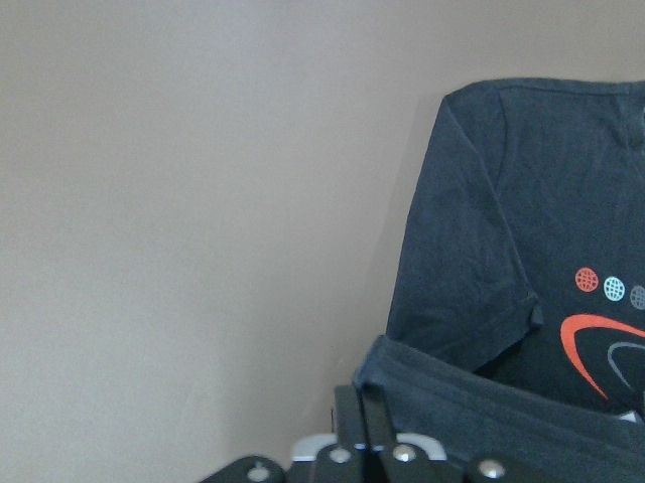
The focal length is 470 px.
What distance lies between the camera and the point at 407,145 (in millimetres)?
341

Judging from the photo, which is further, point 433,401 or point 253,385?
point 253,385

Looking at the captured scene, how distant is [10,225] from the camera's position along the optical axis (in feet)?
0.900

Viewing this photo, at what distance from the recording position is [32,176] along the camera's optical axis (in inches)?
11.23

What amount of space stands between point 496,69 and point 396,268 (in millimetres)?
195

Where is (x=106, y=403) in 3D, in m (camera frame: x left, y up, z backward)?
(0.118, -0.087, -0.255)

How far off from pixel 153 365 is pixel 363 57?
0.264 m

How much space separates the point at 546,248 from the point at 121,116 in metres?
0.294

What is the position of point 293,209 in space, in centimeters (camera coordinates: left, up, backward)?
(1.9, 2.3, -30.9)

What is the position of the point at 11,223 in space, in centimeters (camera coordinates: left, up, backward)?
(18.3, 1.2, -27.5)

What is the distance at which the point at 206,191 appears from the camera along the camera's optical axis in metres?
0.302

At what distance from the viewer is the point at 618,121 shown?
0.351 meters

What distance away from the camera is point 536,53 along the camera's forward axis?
39.2 centimetres

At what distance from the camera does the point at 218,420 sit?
0.262 meters

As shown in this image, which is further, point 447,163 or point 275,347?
point 447,163

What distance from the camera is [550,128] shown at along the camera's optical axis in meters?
0.343

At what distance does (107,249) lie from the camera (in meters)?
0.280

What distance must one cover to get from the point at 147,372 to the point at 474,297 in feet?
0.639

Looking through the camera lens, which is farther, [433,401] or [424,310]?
[424,310]

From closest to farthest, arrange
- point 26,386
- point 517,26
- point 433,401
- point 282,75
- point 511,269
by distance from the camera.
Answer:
point 433,401 → point 26,386 → point 511,269 → point 282,75 → point 517,26

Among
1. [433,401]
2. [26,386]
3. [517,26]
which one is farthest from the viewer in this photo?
[517,26]

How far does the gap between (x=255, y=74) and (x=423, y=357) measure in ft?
0.802

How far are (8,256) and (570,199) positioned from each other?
0.361 metres
